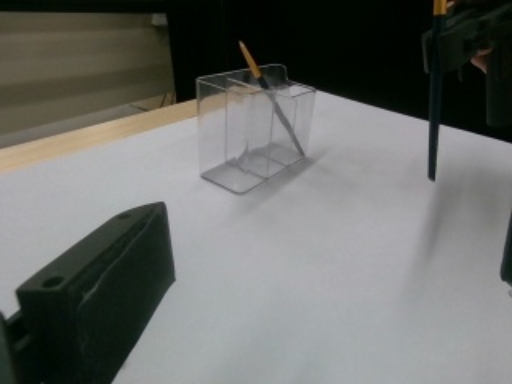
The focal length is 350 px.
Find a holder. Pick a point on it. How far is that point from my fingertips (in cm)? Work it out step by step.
Where the fingertips would meet: pixel (332, 215), depth ≈ 11.4 cm
Holder: pixel (255, 133), depth ≈ 32.0 cm
Forward = object depth - fingertip depth = 32.0 - 11.4 = 20.6 cm
Right of the fingertips ≈ -5.3 cm
Down from the fingertips ≈ -6.1 cm
Distance = √(forward² + right² + down²) = √(20.6² + (-5.3)² + (-6.1)²) = 22.1 cm
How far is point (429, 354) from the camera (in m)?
0.215
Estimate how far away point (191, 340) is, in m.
0.203
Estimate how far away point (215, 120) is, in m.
0.317
